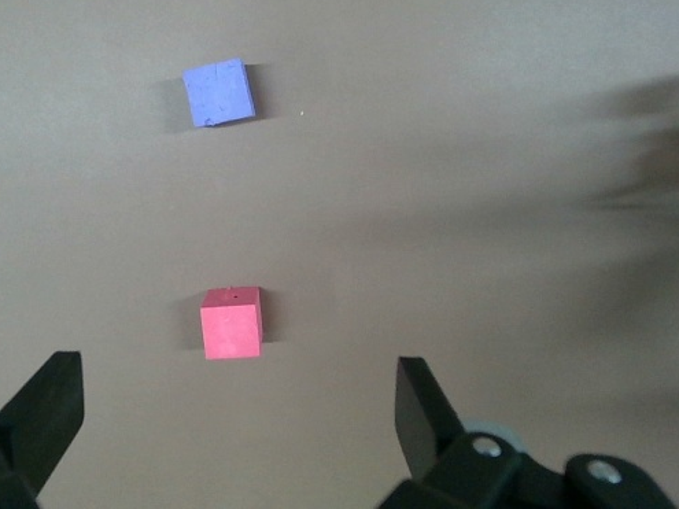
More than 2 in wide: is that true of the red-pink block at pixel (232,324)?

Yes

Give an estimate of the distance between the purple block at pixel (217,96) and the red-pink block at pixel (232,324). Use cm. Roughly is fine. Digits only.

24

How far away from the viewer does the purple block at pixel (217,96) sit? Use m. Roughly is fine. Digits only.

0.54

